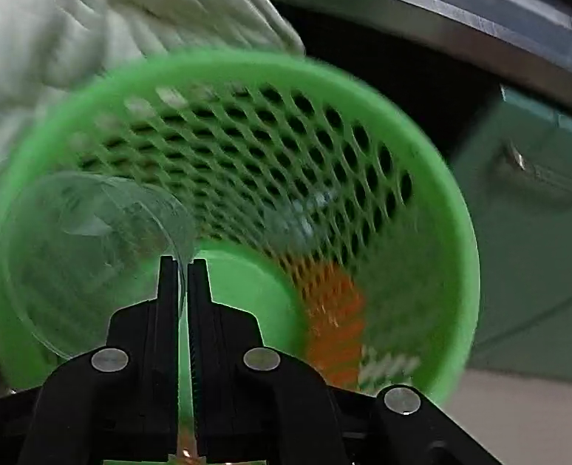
farthest of the spot at (211, 139) and the spot at (204, 209): the spot at (204, 209)
the spot at (105, 104) depth: 254 mm
the spot at (488, 325) depth (from camera): 688 mm
the spot at (117, 434) depth (from camera): 68 mm
depth to the spot at (67, 122): 235 mm
the spot at (343, 272) distance to camera: 385 mm
3D distance between the spot at (343, 272) and the spot at (105, 104): 233 mm
